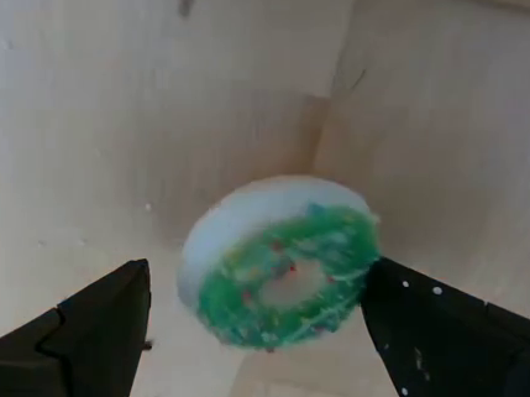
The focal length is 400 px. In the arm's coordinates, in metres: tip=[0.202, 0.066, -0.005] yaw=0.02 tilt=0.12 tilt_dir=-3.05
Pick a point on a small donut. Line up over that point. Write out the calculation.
Small donut: at (279, 261)
Spot straight below the gripper: (251, 266)
Offset right in the image ≈ 0.007 m
Offset up in the image ≈ 0.011 m
Image right, in the arm's axes = (cos(yaw), sin(yaw)) = (cos(0.02), sin(0.02)) = (1.000, 0.020)
Image up, in the arm's axes = (-sin(yaw), cos(yaw)) = (-0.020, 1.000)
Move = offset right × image right + offset up × image up = 0.007 × (1.000, 0.020) + 0.011 × (-0.020, 1.000) = (0.007, 0.011) m
Target = tip + move = (0.202, 0.066) + (0.007, 0.011) = (0.209, 0.077) m
Length of the move = √(0.007² + 0.011²) = 0.013 m
Already lined up (within 0.02 m)? 0.013 < 0.02, so yes
